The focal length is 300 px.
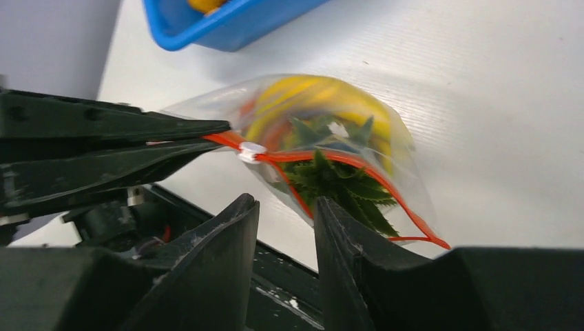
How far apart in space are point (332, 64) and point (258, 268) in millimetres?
331

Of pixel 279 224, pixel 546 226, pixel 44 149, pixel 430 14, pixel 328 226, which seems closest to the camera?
pixel 328 226

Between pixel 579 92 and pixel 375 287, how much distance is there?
41.6cm

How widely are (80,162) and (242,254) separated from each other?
117 mm

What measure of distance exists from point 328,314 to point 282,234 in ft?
1.168

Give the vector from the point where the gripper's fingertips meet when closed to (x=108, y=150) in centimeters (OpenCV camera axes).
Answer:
(-10.5, -2.6, 2.6)

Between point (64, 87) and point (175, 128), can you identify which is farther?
point (64, 87)

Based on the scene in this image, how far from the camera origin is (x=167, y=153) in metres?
0.187

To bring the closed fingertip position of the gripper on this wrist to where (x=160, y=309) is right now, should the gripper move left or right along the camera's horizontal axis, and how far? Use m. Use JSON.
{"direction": "left", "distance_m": 0.020}

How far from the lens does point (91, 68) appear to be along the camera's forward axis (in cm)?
62.0

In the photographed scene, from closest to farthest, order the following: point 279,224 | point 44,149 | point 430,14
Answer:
point 44,149, point 430,14, point 279,224

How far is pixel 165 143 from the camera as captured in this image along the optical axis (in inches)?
7.46

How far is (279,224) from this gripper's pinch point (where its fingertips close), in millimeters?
319

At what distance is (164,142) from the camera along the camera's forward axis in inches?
7.55

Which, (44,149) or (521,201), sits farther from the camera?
(521,201)

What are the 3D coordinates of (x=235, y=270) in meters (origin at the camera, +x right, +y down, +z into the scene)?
(-0.018, 0.036, 0.100)

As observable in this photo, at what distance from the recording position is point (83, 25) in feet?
1.886

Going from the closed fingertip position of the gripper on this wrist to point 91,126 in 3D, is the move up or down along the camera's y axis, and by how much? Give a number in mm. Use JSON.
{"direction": "up", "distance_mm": 40}

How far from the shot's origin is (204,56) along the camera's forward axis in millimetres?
508

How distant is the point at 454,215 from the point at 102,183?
1.228 ft

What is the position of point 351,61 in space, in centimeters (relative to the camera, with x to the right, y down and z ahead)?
(8.7, -14.4, 41.4)

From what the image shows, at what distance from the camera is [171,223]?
530 millimetres

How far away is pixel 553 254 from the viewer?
0.034 meters

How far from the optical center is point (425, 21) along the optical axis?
14.88 inches

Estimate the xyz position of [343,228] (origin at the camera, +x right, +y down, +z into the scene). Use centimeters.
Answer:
(1.8, 2.1, 9.8)

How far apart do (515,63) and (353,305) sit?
0.401 m

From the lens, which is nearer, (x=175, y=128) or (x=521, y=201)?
(x=175, y=128)
